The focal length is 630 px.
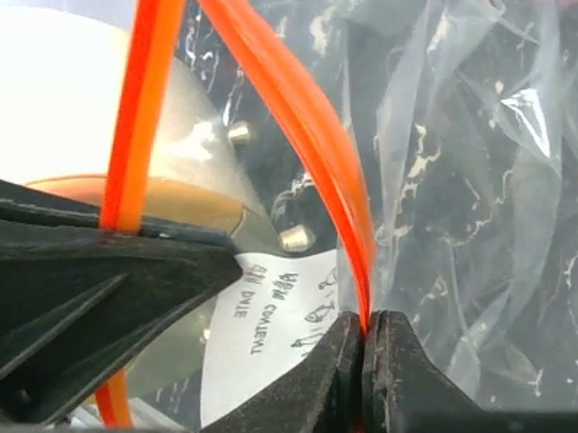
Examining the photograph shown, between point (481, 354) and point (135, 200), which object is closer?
point (135, 200)

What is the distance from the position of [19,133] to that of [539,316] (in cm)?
30.4

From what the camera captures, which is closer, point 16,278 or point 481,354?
point 16,278

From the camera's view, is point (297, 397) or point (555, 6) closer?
point (297, 397)

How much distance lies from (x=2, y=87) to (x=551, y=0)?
1.053ft

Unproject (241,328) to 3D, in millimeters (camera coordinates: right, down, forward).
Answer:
(-15, 36, 208)

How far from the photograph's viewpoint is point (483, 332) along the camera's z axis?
0.364 metres

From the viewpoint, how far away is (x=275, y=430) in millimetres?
78

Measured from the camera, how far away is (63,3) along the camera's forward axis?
0.699 metres

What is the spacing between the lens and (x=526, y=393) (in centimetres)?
34.0

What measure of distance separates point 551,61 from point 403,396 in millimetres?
331

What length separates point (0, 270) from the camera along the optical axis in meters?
0.181

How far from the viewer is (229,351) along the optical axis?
0.207 metres

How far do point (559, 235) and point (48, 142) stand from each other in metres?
0.287

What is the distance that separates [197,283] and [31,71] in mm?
254

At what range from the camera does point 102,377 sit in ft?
0.660

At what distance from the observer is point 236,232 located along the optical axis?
41.3 cm

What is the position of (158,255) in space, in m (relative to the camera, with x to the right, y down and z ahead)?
(-0.038, 0.012, 0.197)

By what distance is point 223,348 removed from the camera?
20.9cm

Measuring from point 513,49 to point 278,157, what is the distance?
8.74 inches

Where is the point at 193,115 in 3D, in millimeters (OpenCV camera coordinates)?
(-64, -70, 461)

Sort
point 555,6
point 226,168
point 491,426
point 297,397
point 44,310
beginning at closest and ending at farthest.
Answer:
point 491,426, point 297,397, point 44,310, point 555,6, point 226,168

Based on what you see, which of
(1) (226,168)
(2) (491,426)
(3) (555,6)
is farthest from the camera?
(1) (226,168)
